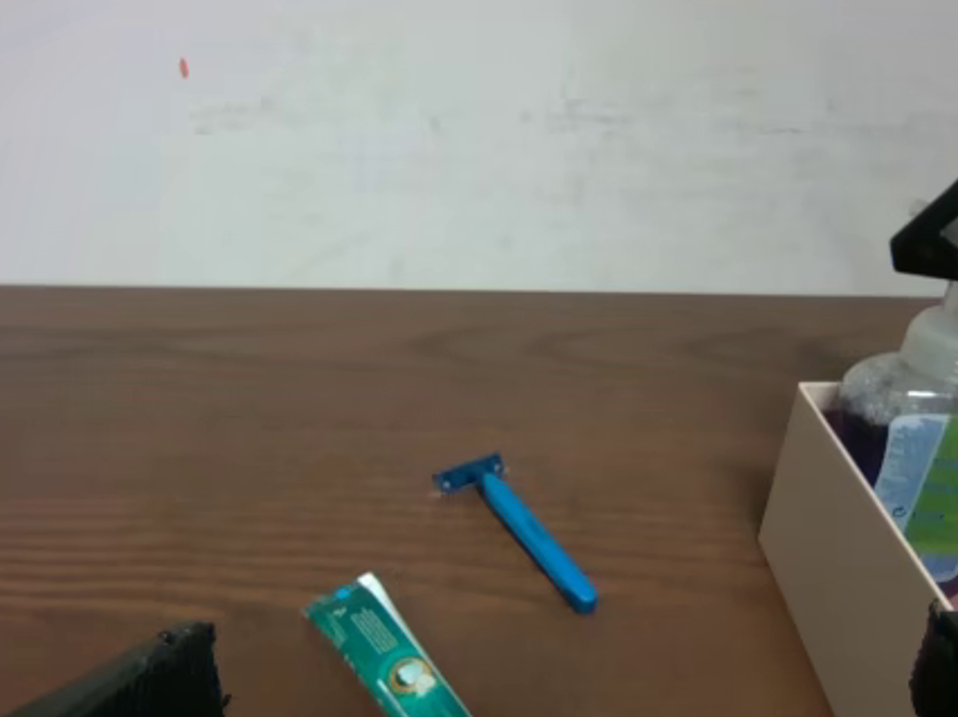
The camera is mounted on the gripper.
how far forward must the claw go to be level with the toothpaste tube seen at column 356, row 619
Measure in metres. It's 0.156 metres.
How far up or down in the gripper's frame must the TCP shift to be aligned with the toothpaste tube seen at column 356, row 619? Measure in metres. Move 0.140 metres down.
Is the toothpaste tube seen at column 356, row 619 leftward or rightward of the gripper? My answer: left.
